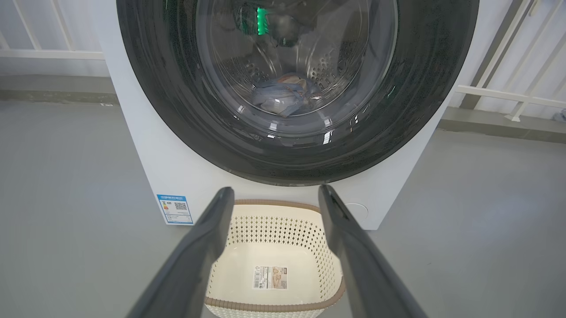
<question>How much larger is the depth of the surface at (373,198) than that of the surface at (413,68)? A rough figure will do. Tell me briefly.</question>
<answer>Around 0.21 meters deeper.</answer>
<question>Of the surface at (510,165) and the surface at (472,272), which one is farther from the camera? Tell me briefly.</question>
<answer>the surface at (510,165)</answer>
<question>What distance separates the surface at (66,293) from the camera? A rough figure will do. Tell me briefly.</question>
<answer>It's 0.41 meters away.</answer>
